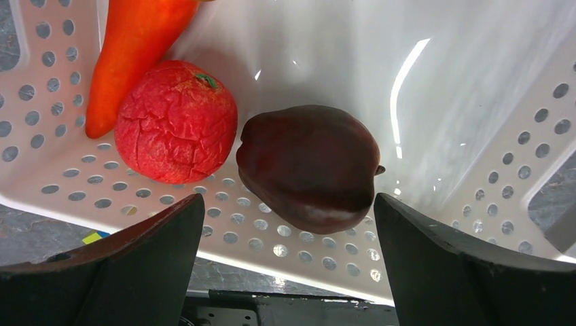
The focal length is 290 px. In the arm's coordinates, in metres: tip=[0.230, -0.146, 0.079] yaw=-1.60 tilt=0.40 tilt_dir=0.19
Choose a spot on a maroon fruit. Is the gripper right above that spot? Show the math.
Maroon fruit: at (308, 153)
Spot straight below the gripper: (289, 198)
Gap right in the image ≈ 0.008 m
Gap up in the image ≈ 0.021 m
Image right, in the arm's axes = (cos(yaw), sin(yaw)) = (cos(-1.60), sin(-1.60)) = (-0.029, -1.000)
Image up, in the arm's axes = (-sin(yaw), cos(yaw)) = (1.000, -0.029)
Move = gap right · image right + gap up · image up = 0.008 · (-0.029, -1.000) + 0.021 · (1.000, -0.029) = (0.021, -0.009) m
Target = tip + move = (0.230, -0.146) + (0.021, -0.009) = (0.251, -0.155) m
Distance to move = √(0.021² + (-0.009)²) = 0.023 m
Lined up (within 0.02 m)? 0.023 ≥ 0.02, so no
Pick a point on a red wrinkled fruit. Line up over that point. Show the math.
Red wrinkled fruit: at (176, 125)
Spot straight below the gripper: (289, 198)
Gap right in the image ≈ -0.056 m
Gap up in the image ≈ 0.035 m
Image right, in the arm's axes = (cos(yaw), sin(yaw)) = (cos(-1.60), sin(-1.60)) = (-0.029, -1.000)
Image up, in the arm's axes = (-sin(yaw), cos(yaw)) = (1.000, -0.029)
Move = gap right · image right + gap up · image up = -0.056 · (-0.029, -1.000) + 0.035 · (1.000, -0.029) = (0.037, 0.055) m
Target = tip + move = (0.230, -0.146) + (0.037, 0.055) = (0.267, -0.091) m
Distance to move = √(0.037² + 0.055²) = 0.066 m
Lined up before moving (within 0.02 m)? 0.066 ≥ 0.02, so no
